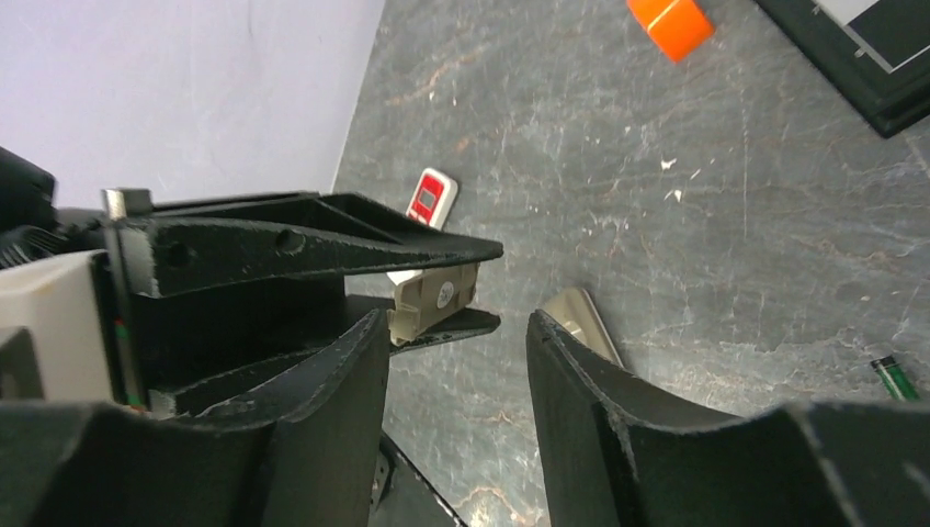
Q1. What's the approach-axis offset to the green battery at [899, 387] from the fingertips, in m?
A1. Looks like 0.018 metres.

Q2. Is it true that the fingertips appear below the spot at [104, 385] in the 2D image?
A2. No.

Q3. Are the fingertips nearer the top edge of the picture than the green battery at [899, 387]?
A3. Yes.

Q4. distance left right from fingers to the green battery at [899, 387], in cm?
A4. 21.5 centimetres right, approximately.

